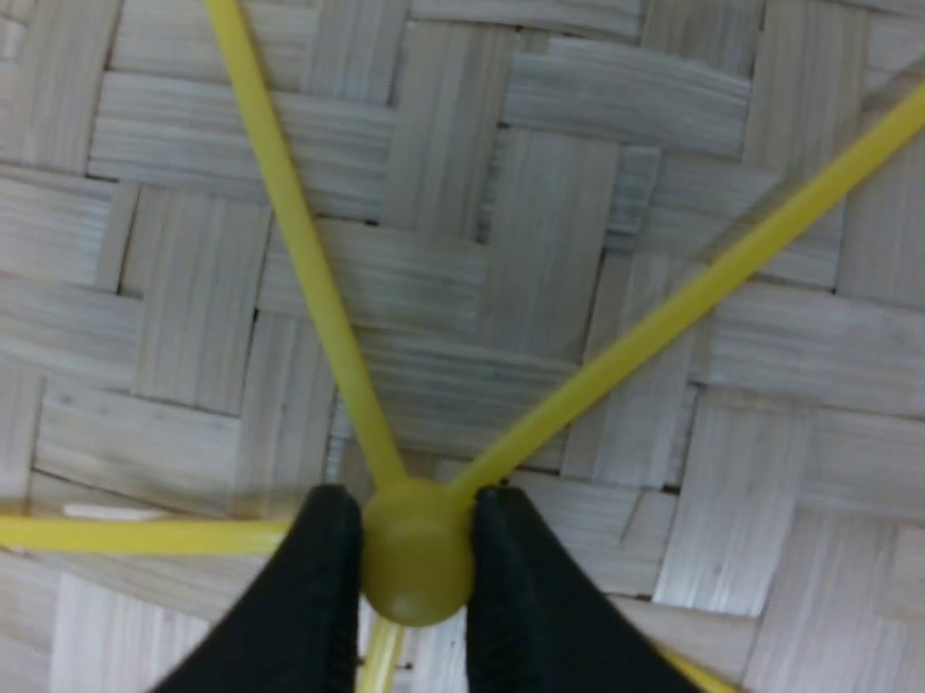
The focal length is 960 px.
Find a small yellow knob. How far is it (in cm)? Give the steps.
Pixel: (416, 537)
Edge pixels: (417, 479), (417, 626)
Size in pixels = 626 − 479 = 147 px
Physical size ≈ 1.8 cm
Depth = focal length × physical size / size in pixels = 960 × 1.8 / 147 = 11.8 cm
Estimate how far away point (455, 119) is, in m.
0.130
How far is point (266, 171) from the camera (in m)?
0.132
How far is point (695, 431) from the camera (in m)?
0.128
